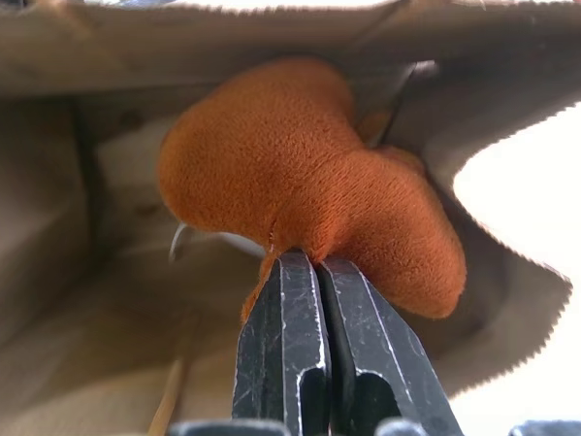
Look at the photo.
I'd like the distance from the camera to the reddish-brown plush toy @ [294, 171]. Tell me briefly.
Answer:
98 mm, roughly.
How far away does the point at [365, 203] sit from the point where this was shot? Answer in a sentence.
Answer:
I'd estimate 98 mm.
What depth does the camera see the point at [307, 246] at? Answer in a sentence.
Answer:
It's about 97 mm away.
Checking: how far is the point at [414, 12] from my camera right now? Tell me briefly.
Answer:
89 mm.
